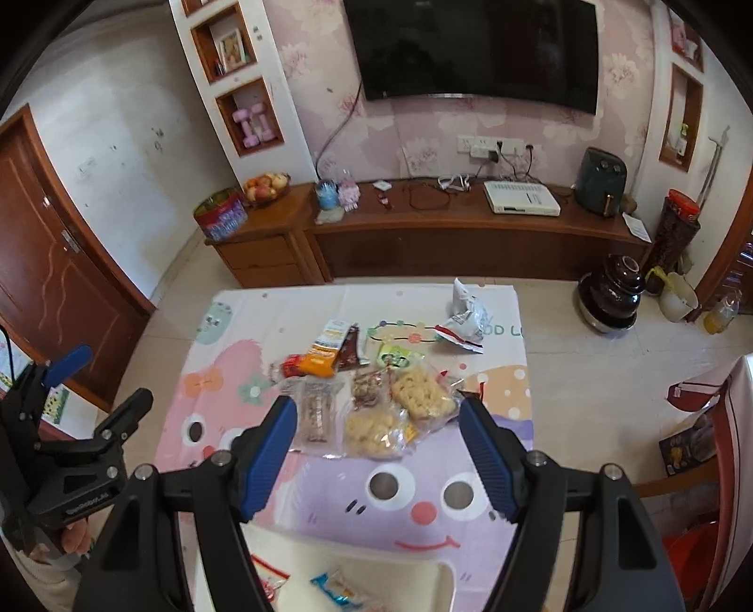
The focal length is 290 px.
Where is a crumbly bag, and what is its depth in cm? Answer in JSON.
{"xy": [429, 402], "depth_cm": 36.7}
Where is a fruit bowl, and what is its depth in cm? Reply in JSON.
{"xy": [268, 188], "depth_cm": 117.7}
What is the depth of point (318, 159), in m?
1.34
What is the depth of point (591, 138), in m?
0.91
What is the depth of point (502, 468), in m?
0.07
